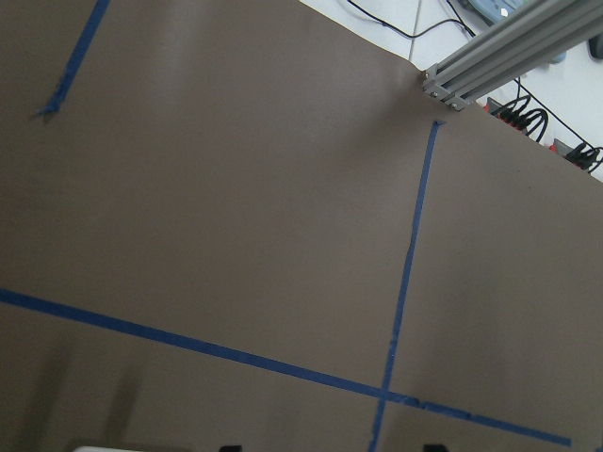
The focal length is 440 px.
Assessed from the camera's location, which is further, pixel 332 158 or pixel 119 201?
pixel 332 158

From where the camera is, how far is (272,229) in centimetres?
45.0

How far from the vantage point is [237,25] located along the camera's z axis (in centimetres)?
47.0

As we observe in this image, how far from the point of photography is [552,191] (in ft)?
2.159

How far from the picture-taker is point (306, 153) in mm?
482

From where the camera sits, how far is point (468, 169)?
0.588m

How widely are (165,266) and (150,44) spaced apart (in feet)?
0.707

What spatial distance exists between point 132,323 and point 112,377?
0.150 ft

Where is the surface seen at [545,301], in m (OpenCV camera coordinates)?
(0.339, 0.102, 0.611)

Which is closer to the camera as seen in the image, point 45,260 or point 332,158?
point 45,260

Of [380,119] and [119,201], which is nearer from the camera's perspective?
[119,201]

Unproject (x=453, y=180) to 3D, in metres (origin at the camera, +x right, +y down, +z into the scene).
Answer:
(0.198, -0.063, 0.572)

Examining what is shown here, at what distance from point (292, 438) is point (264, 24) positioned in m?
0.435

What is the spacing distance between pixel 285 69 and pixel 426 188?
224 mm

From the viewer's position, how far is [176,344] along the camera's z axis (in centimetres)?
39.2

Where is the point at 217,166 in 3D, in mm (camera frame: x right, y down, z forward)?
(-84, -62, 435)

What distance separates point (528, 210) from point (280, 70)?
0.404 metres

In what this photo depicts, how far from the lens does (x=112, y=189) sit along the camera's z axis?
38.9cm

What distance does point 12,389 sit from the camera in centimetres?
33.4

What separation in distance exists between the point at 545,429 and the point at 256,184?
0.494 m

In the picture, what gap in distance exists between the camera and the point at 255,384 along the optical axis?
0.416 meters

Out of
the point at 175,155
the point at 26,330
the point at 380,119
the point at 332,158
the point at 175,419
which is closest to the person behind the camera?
the point at 26,330

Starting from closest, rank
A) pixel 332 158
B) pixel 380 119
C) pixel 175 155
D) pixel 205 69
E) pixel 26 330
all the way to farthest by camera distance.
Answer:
pixel 26 330
pixel 175 155
pixel 205 69
pixel 332 158
pixel 380 119
